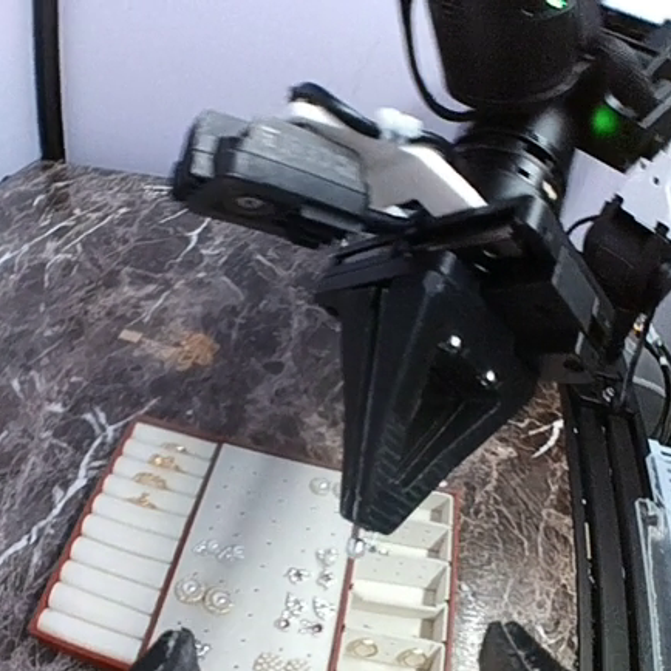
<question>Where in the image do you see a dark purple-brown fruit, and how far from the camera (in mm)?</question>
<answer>no dark purple-brown fruit in this image</answer>
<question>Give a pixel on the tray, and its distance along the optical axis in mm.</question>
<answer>(104, 580), 246 mm</answer>
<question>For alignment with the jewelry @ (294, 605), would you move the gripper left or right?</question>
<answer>left</answer>
